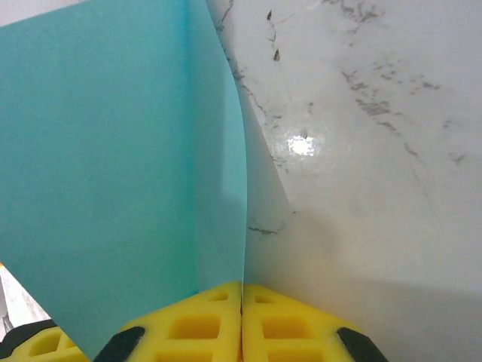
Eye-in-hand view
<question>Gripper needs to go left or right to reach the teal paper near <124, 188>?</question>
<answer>Left</answer>
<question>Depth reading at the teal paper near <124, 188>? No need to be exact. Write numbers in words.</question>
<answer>Three inches</answer>
